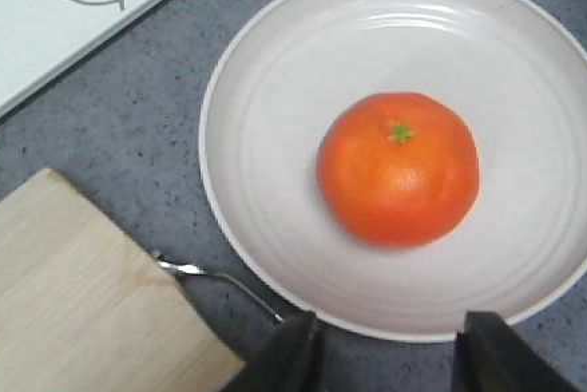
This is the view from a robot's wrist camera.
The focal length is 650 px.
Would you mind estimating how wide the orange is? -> ~70 mm
